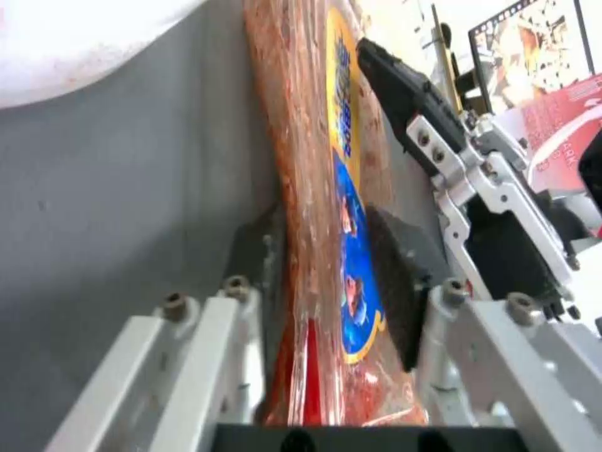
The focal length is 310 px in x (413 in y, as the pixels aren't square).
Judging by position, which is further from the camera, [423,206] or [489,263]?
[423,206]

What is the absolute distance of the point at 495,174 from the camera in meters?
0.137

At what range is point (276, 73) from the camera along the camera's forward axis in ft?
0.450

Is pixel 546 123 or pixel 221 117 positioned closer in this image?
pixel 221 117

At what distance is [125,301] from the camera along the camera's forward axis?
8.9 cm

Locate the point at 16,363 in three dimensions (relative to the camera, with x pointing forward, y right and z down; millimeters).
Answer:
(68, -65, 23)

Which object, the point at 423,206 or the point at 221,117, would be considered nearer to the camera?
the point at 221,117

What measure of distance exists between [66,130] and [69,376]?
51 mm

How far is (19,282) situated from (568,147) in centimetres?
46.0

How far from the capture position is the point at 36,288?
0.074 meters

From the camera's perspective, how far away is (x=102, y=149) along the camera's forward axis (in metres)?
0.093

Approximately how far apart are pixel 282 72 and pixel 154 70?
0.052m

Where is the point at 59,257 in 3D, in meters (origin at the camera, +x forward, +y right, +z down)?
(0.079, -0.063, 0.006)

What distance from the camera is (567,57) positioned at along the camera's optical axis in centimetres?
119.9

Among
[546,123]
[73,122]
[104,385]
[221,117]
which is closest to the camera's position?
[104,385]

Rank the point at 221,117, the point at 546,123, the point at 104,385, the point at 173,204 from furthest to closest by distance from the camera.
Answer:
1. the point at 546,123
2. the point at 221,117
3. the point at 173,204
4. the point at 104,385

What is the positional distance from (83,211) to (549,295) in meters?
0.181

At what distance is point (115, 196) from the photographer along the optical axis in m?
0.093

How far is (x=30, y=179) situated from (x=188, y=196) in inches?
1.83

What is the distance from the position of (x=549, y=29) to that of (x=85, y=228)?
165.0 cm

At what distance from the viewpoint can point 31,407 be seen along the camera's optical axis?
6.9 cm

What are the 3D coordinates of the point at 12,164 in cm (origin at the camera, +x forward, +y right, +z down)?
(7.5, -7.2, -1.2)

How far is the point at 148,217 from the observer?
101 millimetres
